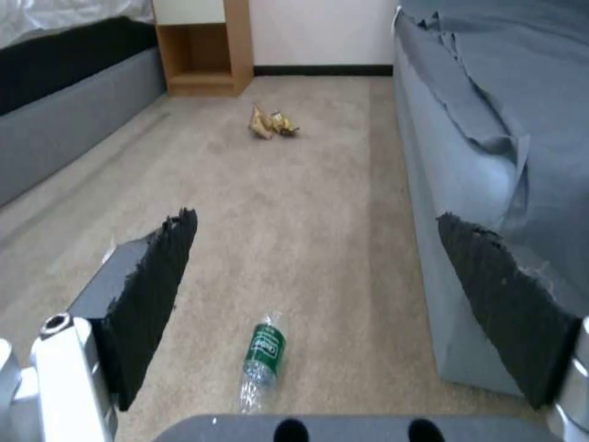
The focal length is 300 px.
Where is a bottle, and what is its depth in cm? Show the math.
Pixel: (262, 361)
Endpoints: (245, 359), (279, 366)
Size in pixels = sqrt((279 - 245)^2 + (366 - 359)^2) = 35 px
True size: about 5.7 cm
Depth = focal length * true size / size in pixels = 300 * 5.7 / 35 = 48.9 cm
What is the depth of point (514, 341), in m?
0.089
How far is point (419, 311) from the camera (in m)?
0.609
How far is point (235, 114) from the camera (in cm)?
142.8
